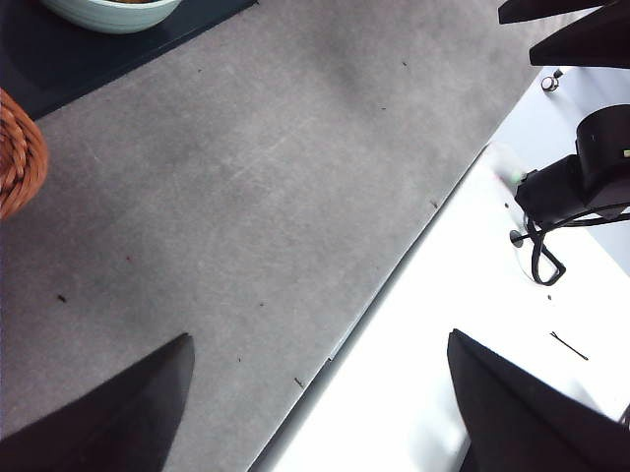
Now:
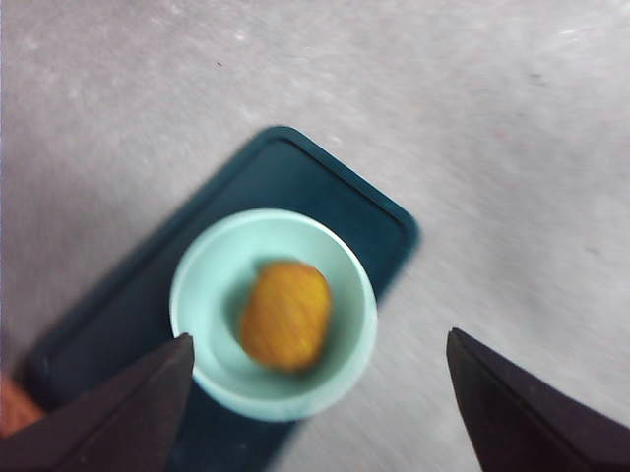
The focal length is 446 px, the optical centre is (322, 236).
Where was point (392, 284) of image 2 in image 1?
[228, 18]
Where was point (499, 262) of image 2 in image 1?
[328, 41]
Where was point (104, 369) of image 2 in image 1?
out of view
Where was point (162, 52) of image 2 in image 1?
out of view
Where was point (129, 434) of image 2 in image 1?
on the gripper
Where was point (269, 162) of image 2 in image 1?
out of view
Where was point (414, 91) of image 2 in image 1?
out of view
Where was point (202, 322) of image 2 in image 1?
out of view
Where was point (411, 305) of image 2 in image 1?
[243, 41]
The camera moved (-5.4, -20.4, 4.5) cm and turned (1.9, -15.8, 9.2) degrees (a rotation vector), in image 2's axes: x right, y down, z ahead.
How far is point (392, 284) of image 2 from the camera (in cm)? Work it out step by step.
In image 1: (228, 18)
Lens distortion: small
With the camera's turn undone = (228, 18) rotated by (-1.9, 15.8, -9.2) degrees = (321, 49)
Disparity in y = 49 - 284 = -235 px
Pixels from centre = 49 - 236 = -187 px
Depth = (focal length · move down - pixels from centre · move ahead) / disparity = (446 · (-20.4) - (-187) · 4.5) / (-235) = (-9098.4 - (-841.5)) / (-235) = -8256.9 / (-235) = 35.1 cm
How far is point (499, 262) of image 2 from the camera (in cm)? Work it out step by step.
In image 1: (328, 41)
Lens distortion: small
With the camera's turn undone = (328, 41) rotated by (-1.9, 15.8, -9.2) degrees = (422, 44)
Disparity in y = 44 - 262 = -218 px
Pixels from centre = 44 - 236 = -192 px
Depth = (focal length · move down - pixels from centre · move ahead) / disparity = (446 · (-20.4) - (-192) · 4.5) / (-218) = (-9098.4 - (-864)) / (-218) = -8234.4 / (-218) = 37.8 cm
